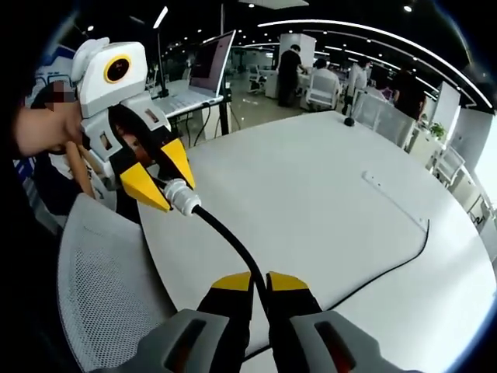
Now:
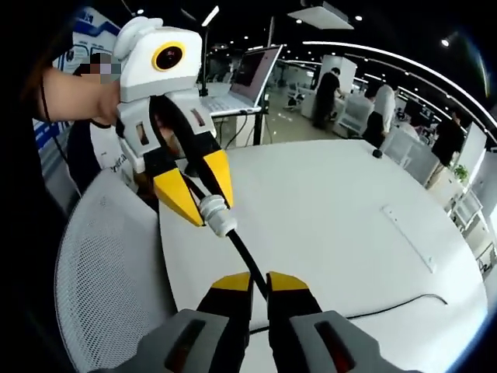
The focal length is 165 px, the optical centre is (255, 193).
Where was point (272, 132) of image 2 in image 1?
[239, 118]
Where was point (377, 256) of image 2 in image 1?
[366, 221]
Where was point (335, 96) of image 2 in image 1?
[298, 73]
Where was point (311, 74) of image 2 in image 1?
[271, 55]
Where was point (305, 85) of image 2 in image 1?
[266, 67]
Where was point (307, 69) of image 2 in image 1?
[265, 51]
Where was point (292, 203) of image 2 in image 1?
[270, 185]
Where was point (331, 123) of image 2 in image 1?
[297, 99]
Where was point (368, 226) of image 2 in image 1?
[351, 194]
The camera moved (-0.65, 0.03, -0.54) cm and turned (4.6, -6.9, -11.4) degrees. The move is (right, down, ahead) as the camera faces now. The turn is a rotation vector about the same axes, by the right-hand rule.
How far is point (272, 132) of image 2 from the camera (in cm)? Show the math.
In image 1: (239, 118)
Lens distortion: too large to triangulate
Depth by eye ≈ 270.5 cm
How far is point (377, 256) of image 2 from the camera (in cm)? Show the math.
In image 1: (366, 221)
Lens distortion: too large to triangulate
Depth by eye ≈ 28.2 cm
